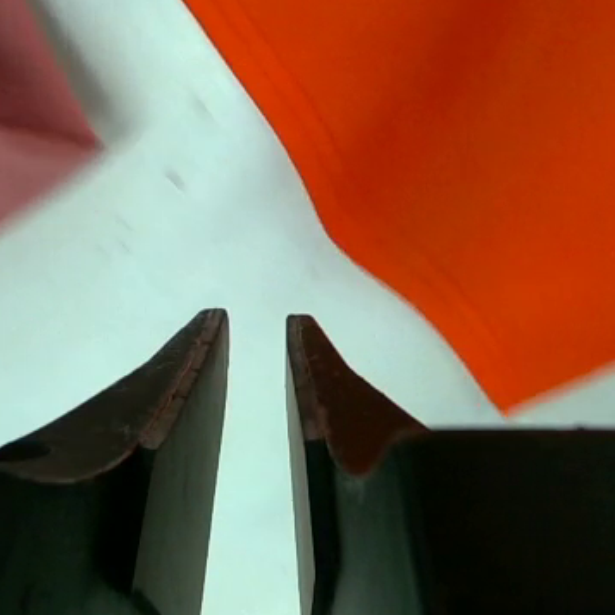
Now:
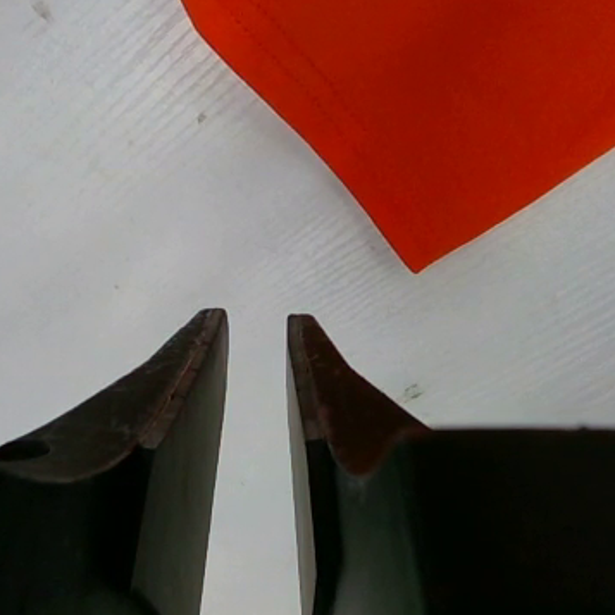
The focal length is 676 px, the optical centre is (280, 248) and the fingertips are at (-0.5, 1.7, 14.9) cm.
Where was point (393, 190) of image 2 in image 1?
[489, 345]
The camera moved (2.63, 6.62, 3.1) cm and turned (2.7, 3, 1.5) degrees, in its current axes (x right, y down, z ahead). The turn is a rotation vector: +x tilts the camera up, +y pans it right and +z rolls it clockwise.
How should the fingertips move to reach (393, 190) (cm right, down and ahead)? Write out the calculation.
Same point in image 1: (489, 345)
Lens distortion: small
With the camera's turn undone = (489, 345) rotated by (-2.7, -3, -1.5) degrees = (455, 371)
Parallax in y = 371 − 190 = 181 px
Pixels from centre = 371 − 248 = 123 px
Depth = (focal length × move down − pixels from centre × move ahead) / parallax = (676 × 6.62 − 123 × 3.1) / 181 = (4475.12 − 381.3) / 181 = 4093.82 / 181 = 22.6 cm
Right of the camera = (x − centre x) × depth / focal length = (393 − 280) × 22.6 / 676 = 3.8 cm
Down from the camera = (y − centre y) × depth / focal length = (190 − 248) × 22.6 / 676 = -1.9 cm
Offset = (right, down, depth) − fingertips = (3.8, -1.9, 22.6) − (-0.5, 1.7, 14.9) = (4.3, -3.6, 7.7) cm
Between the fingers? no
